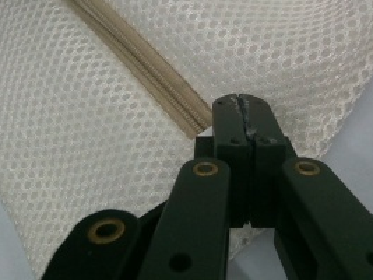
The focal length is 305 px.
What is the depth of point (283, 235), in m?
0.071
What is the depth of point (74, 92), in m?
0.110
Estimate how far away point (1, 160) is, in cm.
10.6
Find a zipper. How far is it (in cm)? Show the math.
Pixel: (127, 49)
Edge pixels: (111, 48), (132, 28)
Size in pixels = sqrt((132 - 111)**2 + (48 - 28)**2) = 29 px
Real size ~ 1.1 cm
Distance = focal length * real size / size in pixels = 305 * 1.1 / 29 = 11.6 cm
